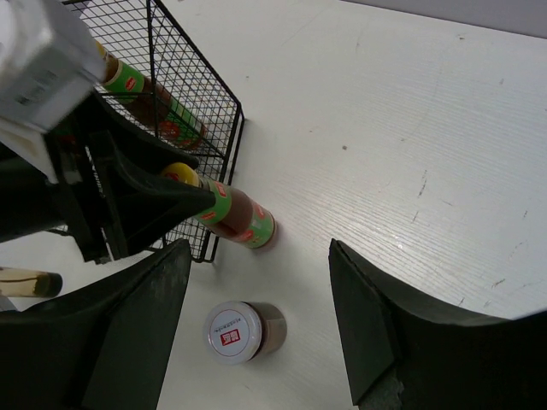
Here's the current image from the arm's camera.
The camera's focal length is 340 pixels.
breadth of the white-lidded jar located at (242, 330)	2.2 inches
the dark bottle located at (236, 218) to the basket located at (138, 30) dist	21.8 inches
